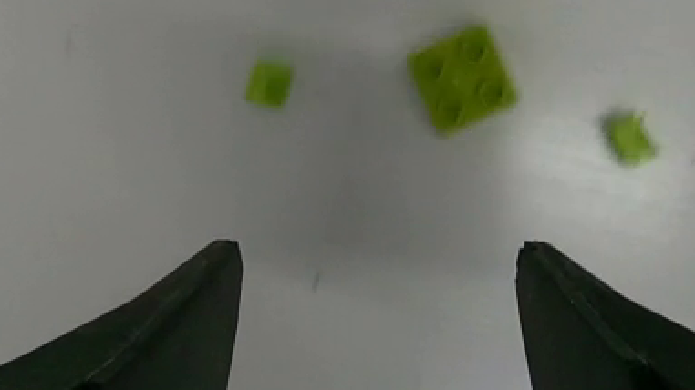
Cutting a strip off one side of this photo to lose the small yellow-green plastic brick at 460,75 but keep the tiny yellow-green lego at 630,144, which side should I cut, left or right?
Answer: left
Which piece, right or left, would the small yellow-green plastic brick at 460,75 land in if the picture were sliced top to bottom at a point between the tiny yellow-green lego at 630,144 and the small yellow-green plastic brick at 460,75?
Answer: left
